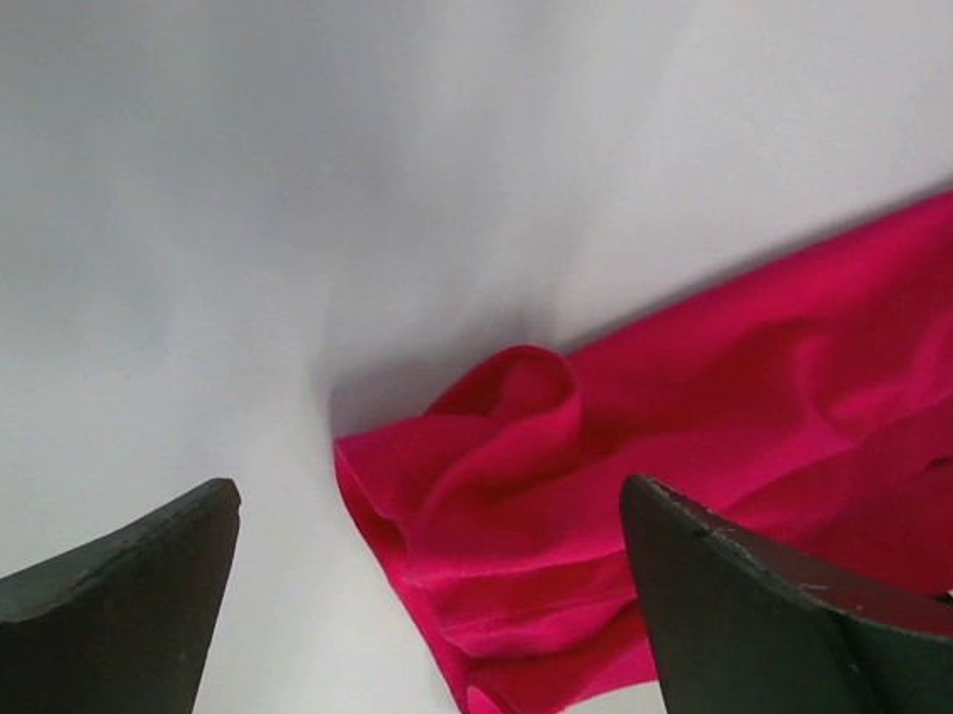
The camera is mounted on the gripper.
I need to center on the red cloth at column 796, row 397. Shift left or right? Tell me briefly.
Pretty sure it's right.
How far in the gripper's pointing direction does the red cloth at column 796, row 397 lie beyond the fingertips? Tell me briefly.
The red cloth at column 796, row 397: 46 millimetres.
